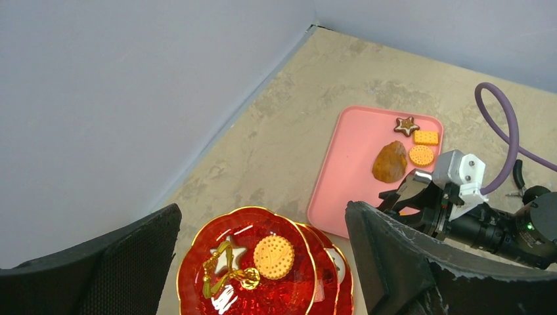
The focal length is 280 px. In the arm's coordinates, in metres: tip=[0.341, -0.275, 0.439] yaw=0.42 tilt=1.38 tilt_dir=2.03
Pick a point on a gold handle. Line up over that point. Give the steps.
Gold handle: at (246, 275)
Spot straight below the gripper: (315, 270)
Offset right in the picture ≈ -0.076 m
Offset up in the picture ≈ -0.002 m
Picture right, in the arm's axes = (cos(yaw), sin(yaw)) = (cos(0.42), sin(0.42)) = (0.913, 0.408)
Picture up, in the arm's axes = (-sin(yaw), cos(yaw)) = (-0.408, 0.913)
Move = offset right × picture right + offset up × picture up = -0.076 × (0.913, 0.408) + (-0.002) × (-0.408, 0.913) = (-0.069, -0.033) m
New position = tip + move = (0.341, -0.275) + (-0.069, -0.033) = (0.272, -0.308) m
Distance to move = √((-0.069)² + (-0.033)²) = 0.076 m
Lined up already (within 0.02 m)? 0.076 ≥ 0.02, so no
